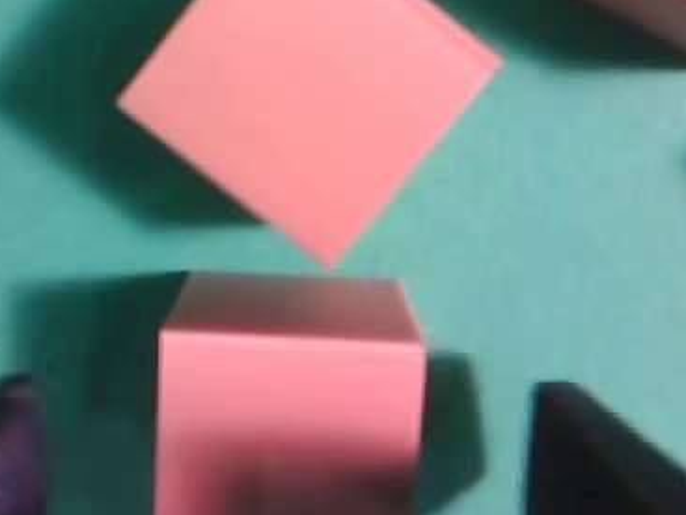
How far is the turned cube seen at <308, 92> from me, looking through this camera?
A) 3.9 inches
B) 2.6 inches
A
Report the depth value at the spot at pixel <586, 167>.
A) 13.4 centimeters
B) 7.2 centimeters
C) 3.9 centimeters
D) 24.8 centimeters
A
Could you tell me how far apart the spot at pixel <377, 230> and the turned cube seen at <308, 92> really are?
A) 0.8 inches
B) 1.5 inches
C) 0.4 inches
B
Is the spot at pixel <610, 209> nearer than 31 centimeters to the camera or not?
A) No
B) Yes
B
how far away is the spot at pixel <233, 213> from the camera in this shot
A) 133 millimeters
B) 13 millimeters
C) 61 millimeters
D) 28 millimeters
A
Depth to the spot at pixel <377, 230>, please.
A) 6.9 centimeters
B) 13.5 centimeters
B
